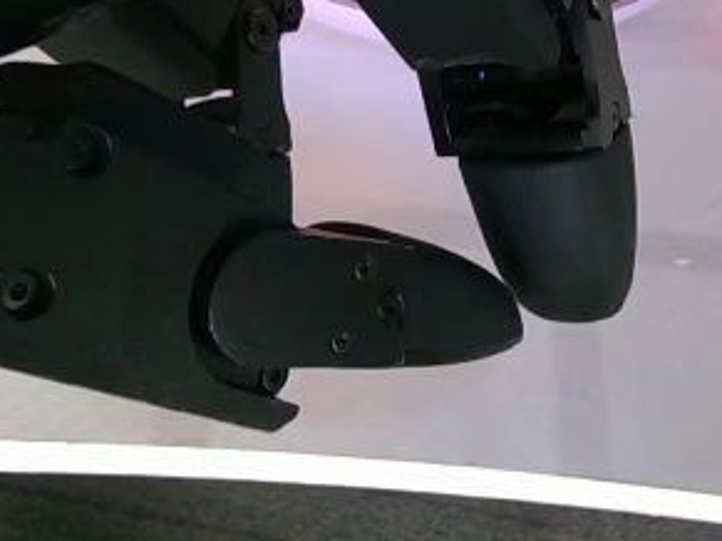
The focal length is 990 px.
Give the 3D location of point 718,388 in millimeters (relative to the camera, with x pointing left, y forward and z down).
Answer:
(-87, 237, 29)

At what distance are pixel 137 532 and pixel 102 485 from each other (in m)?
0.05

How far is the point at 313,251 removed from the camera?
0.11 metres

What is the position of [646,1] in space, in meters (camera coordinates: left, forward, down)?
(-0.092, 0.305, -0.087)

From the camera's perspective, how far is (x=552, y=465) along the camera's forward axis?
22.2 cm

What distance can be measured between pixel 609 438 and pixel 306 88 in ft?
0.42

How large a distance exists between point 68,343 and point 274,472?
134 mm

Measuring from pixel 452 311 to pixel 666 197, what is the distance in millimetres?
159

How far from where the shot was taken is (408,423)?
8.89 inches

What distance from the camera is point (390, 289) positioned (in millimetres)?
123

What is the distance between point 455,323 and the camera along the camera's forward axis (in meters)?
0.13

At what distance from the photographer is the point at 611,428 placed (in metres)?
0.23

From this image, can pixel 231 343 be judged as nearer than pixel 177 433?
Yes

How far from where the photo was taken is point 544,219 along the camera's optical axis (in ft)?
0.43

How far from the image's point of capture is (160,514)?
3.002 feet

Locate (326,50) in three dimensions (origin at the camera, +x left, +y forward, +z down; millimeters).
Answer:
(10, 290, -65)

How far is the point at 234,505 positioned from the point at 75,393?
725 mm

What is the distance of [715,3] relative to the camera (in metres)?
0.32

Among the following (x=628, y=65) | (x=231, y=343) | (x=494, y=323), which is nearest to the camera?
(x=231, y=343)

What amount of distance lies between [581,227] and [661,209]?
145 mm

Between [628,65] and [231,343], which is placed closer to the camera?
[231,343]

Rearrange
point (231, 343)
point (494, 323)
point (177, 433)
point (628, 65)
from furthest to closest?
point (628, 65) > point (177, 433) > point (494, 323) > point (231, 343)
